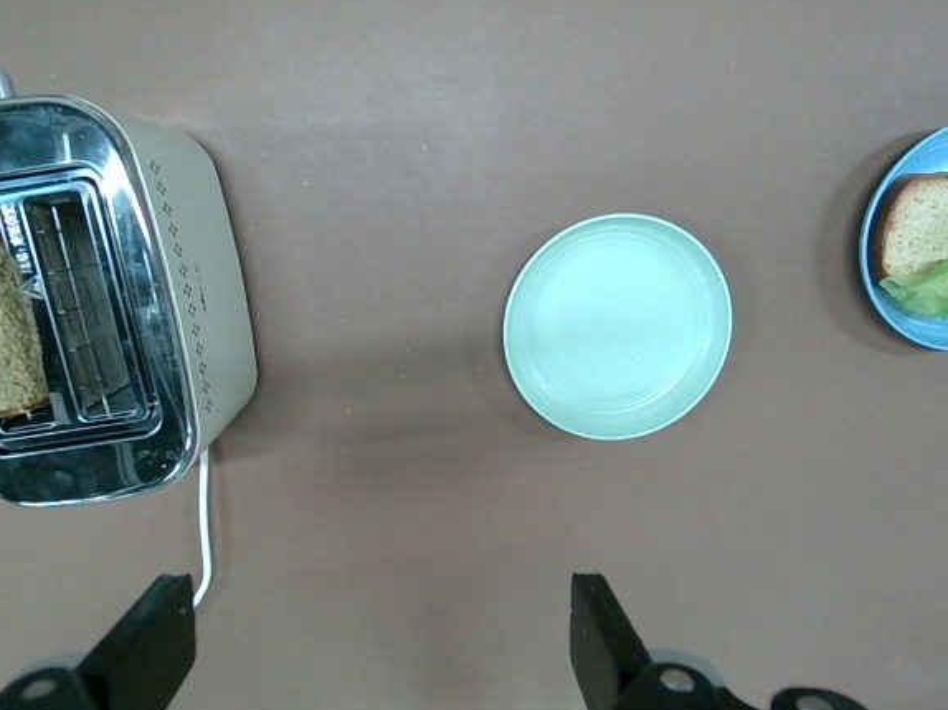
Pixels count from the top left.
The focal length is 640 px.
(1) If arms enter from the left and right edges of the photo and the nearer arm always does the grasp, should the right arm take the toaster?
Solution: no
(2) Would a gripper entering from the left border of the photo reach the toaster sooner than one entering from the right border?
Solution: yes
